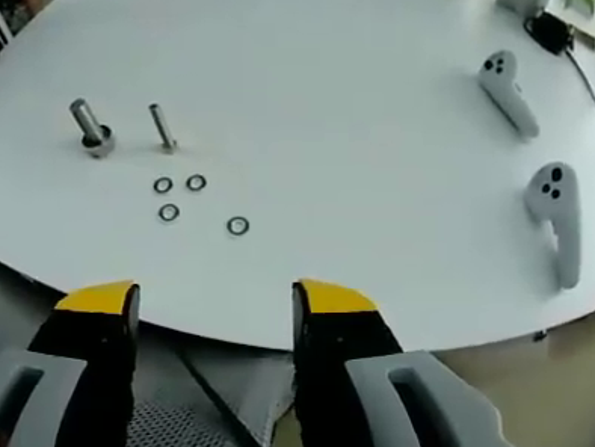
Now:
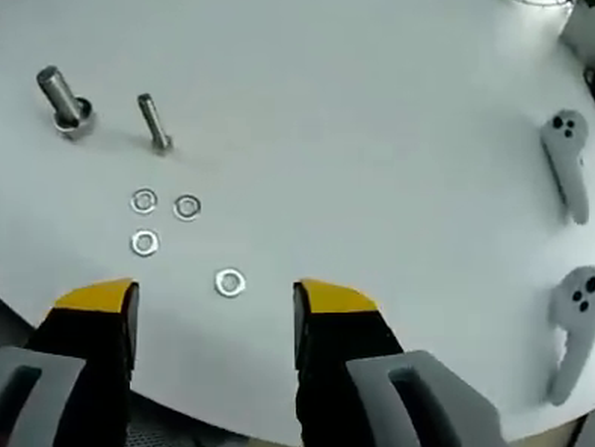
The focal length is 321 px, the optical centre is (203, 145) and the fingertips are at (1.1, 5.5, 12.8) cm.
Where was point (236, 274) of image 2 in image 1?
[243, 219]
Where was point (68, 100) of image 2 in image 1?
[93, 125]
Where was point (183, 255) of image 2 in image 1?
[198, 216]
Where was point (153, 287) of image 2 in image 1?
[178, 244]
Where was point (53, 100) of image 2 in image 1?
[82, 125]
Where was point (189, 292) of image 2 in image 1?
[207, 241]
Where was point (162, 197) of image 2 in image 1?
[176, 180]
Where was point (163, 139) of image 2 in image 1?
[170, 142]
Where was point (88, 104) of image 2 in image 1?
[108, 129]
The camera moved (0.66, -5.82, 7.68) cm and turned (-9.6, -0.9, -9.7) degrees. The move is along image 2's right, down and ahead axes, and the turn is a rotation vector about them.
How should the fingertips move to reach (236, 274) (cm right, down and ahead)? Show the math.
Match in image 1: (243, 219)
Lens distortion: small
Without the rotation = (243, 219) rotated by (9.6, 0.9, 9.7) degrees = (239, 170)
Shift in y = 170 - 274 = -104 px
Pixels from centre = 170 - 145 = 25 px
Depth = (focal length * move down - pixels from centre * move ahead) / shift = (321 * (-5.82) - 25 * 7.68) / (-104) = (-1868.22 - 192) / (-104) = -2060.22 / (-104) = 19.8 cm
Right of the camera ≈ 2.1 cm
Down from the camera ≈ 8.5 cm
Offset = (right, down, depth) - fingertips = (2.1, 8.5, 19.8) - (1.1, 5.5, 12.8) = (1.0, 3.0, 7.0) cm
If I closed now, would that point be between the fingertips? no
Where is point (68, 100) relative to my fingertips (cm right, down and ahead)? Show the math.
Match in image 1: (93, 125)
Lens distortion: small
Without the rotation = (93, 125) rotated by (9.6, 0.9, 9.7) degrees = (105, 52)
Shift in y = 52 - 100 = -48 px
Pixels from centre = 52 - 145 = -93 px
Depth = (focal length * move down - pixels from centre * move ahead) / shift = (321 * (-5.82) - (-93) * 7.68) / (-48) = (-1868.22 - (-714.24)) / (-48) = -1153.98 / (-48) = 24.0 cm
Right of the camera ≈ -10.9 cm
Down from the camera ≈ -3.6 cm
Offset = (right, down, depth) - fingertips = (-10.9, -3.6, 24.0) - (1.1, 5.5, 12.8) = (-12.0, -9.1, 11.2) cm
If I closed now, would that point be between the fingertips? no
